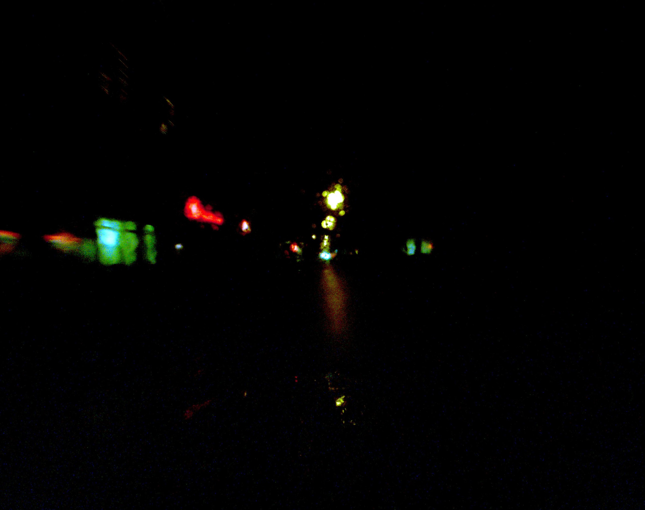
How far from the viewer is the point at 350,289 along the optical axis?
9980 millimetres

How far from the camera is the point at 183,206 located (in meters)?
11.6

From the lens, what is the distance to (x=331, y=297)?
28.1ft

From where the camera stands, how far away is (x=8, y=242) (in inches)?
267

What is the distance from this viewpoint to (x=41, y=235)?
5731 mm

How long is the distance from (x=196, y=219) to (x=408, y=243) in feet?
67.3

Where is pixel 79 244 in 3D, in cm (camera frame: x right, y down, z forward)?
(-943, -49, 873)

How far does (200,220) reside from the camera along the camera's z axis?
1312 cm

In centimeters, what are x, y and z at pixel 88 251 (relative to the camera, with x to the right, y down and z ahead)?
(-920, -22, 885)

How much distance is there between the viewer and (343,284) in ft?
37.9

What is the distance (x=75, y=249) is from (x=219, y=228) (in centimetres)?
753

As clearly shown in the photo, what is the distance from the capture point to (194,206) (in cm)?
1230

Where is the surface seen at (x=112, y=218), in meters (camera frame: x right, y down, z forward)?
(-8.86, -1.66, 9.50)

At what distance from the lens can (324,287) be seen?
428 inches
